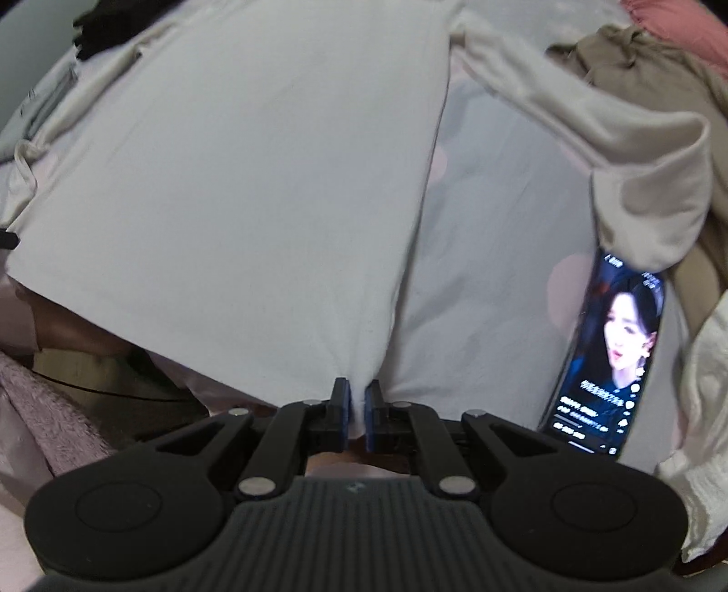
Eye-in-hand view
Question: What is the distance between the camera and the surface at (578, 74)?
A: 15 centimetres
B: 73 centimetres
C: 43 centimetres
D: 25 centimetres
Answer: D

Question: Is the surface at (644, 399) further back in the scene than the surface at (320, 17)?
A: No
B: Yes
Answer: A

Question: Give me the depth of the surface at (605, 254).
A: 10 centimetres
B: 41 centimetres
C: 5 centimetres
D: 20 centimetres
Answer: D

